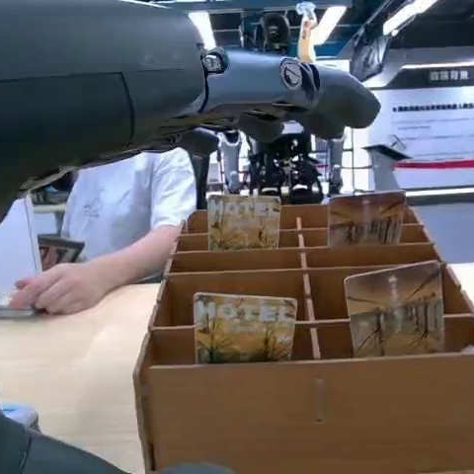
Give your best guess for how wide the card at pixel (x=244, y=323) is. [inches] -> My estimate is 2.2 in.
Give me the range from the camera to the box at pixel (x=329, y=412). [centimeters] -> It's roughly 24.2 cm from the lens.
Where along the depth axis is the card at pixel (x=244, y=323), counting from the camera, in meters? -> I'd say 0.235 m.
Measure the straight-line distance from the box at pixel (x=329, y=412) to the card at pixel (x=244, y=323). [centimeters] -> It comes to 7.2 cm.
